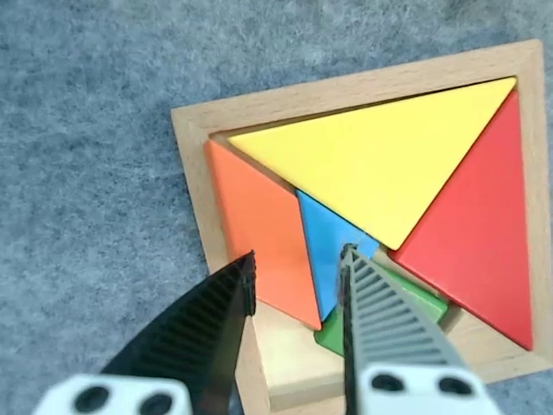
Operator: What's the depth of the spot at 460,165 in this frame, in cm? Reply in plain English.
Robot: The distance from the camera to the spot at 460,165 is 13.1 cm.
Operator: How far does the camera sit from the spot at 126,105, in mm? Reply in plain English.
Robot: The spot at 126,105 sits 128 mm from the camera.
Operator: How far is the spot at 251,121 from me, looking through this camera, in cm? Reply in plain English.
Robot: From the lens, the spot at 251,121 is about 12.4 cm away.
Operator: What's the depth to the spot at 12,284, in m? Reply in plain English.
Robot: The spot at 12,284 sits 0.136 m from the camera.
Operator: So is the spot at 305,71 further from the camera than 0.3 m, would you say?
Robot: No.
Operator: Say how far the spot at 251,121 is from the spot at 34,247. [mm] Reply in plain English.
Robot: Going straight from the spot at 251,121 to the spot at 34,247 covers 86 mm.
